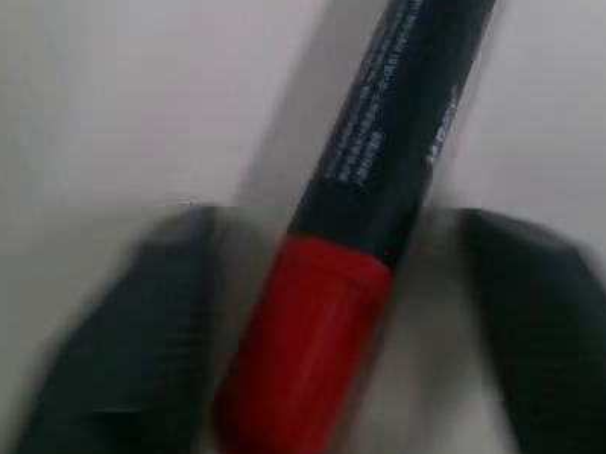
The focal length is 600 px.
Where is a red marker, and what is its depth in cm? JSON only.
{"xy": [388, 145], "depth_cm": 9.1}
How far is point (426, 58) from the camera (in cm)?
9.6
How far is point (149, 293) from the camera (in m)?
0.074
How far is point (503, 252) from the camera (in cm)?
8.3
